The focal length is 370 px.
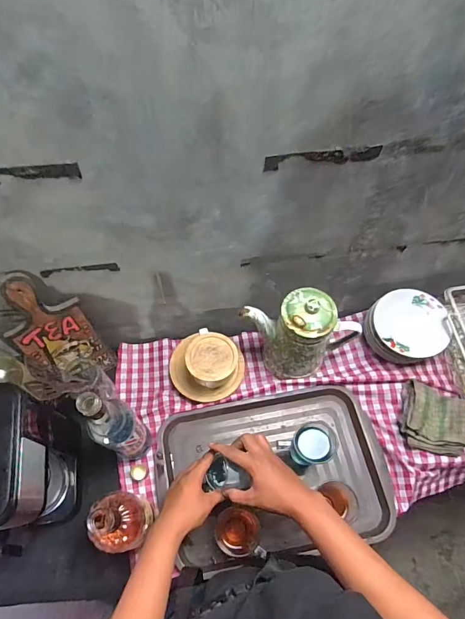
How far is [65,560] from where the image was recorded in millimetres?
594

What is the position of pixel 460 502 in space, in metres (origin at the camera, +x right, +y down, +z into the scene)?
(0.853, 0.738, 1.319)

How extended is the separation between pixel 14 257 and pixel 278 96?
0.428 metres

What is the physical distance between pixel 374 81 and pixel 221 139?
16.5 centimetres

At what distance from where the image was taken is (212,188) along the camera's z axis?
1.683 ft

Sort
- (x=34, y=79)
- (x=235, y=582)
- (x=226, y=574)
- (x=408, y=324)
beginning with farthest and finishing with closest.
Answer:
(x=408, y=324)
(x=226, y=574)
(x=235, y=582)
(x=34, y=79)

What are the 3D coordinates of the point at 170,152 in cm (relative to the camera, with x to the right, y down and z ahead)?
(-7.3, -17.5, 45.6)

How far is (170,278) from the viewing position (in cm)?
66.3

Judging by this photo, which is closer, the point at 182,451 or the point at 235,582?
the point at 235,582

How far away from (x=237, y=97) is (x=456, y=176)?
341 millimetres

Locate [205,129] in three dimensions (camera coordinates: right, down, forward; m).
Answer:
(-0.032, -0.191, 0.439)

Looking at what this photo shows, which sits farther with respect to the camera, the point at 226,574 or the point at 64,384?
the point at 64,384

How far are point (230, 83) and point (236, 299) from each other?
39.1cm

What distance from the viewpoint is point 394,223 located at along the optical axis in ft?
2.044

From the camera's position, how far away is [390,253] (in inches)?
27.39

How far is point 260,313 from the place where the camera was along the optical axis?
672mm

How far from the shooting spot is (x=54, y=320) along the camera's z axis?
0.647 m

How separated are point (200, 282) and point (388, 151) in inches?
13.67

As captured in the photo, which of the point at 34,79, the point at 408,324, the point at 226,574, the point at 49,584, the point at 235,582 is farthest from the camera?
the point at 408,324

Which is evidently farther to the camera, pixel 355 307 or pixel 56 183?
pixel 355 307

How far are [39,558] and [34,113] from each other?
686 millimetres

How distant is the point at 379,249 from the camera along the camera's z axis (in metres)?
0.681

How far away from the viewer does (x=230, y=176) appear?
502 millimetres
